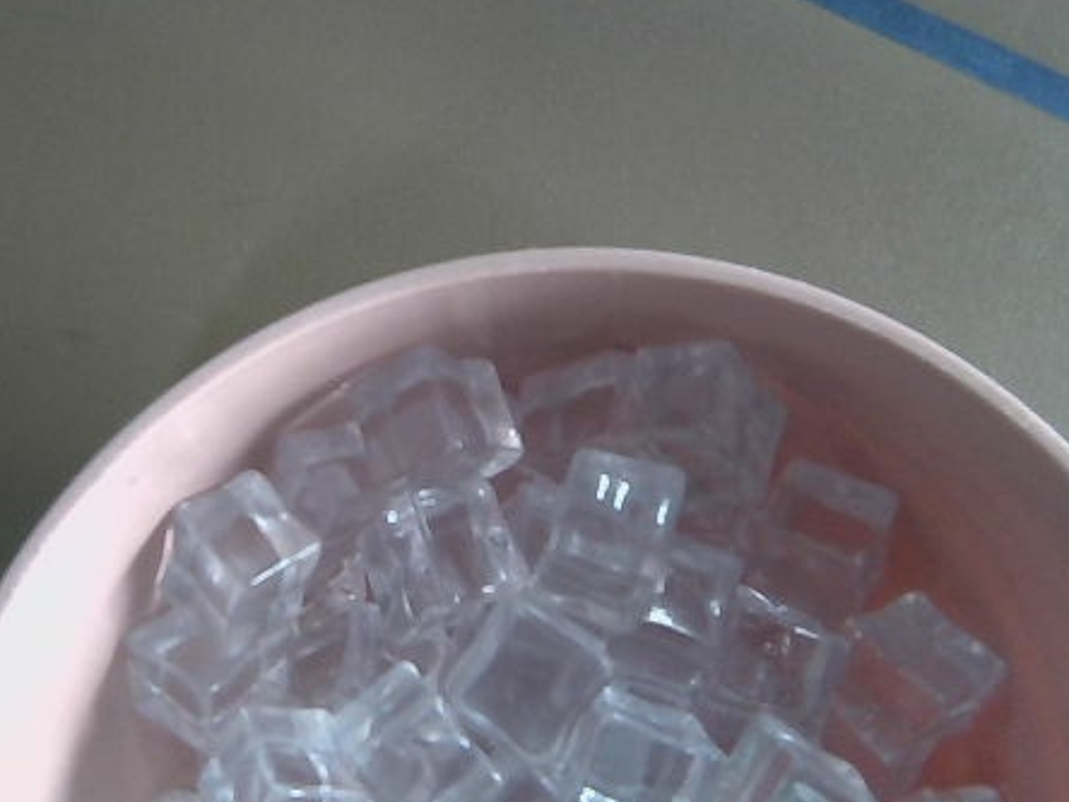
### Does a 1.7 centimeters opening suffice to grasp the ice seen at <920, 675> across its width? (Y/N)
N

